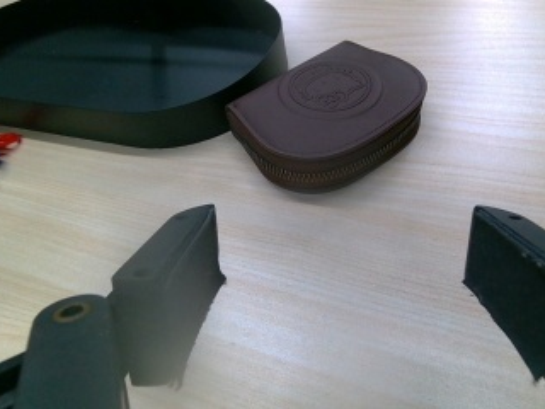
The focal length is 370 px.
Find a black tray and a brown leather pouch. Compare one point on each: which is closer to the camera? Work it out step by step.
Black tray: at (114, 72), depth ≈ 29.9 cm
Brown leather pouch: at (329, 120), depth ≈ 19.4 cm
Comparison: 19.4 < 29.9
Answer: brown leather pouch
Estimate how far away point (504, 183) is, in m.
0.19
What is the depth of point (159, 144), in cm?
23.3
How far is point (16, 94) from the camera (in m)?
0.30
